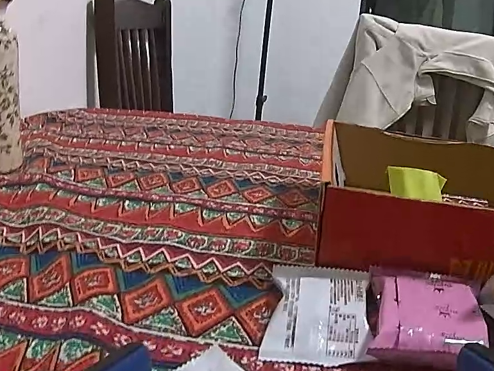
> What's the grasp width for the white packet seen at (317, 323)? Use centimetres. No need to be exact.
Approximately 5 cm.
> Is the white packet seen at (317, 323) farther from the camera than the beige jacket seen at (389, 66), or is it the other way around?
The beige jacket.
> how far is the box seen at (367, 228) from the white packet seen at (317, 323) in real life
Use centimetres. No need to be exact.
Approximately 7 cm.
